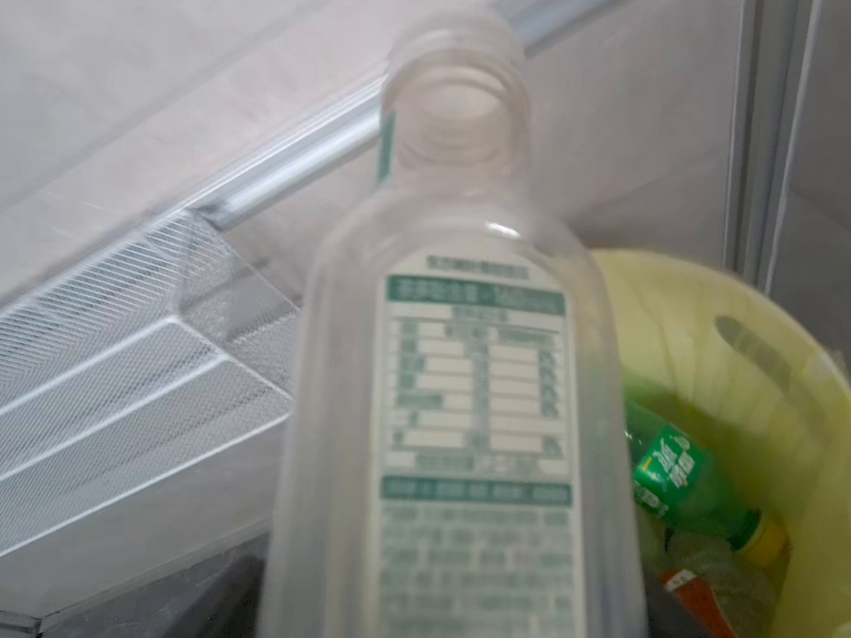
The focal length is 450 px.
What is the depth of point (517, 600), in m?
0.068
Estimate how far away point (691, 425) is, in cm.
35.8
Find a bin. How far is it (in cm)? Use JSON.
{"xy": [724, 364], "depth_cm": 30.2}
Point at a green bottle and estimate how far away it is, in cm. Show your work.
Location: (683, 490)
Edge pixels: (667, 524), (716, 461)
Apparent span = sqrt((716 - 667)^2 + (524 - 461)^2) = 80 px
Actual span: about 5.4 cm
Distance from the camera = focal length * actual span / apparent span = 450 * 5.4 / 80 = 30.4 cm
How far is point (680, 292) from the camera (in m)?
0.289
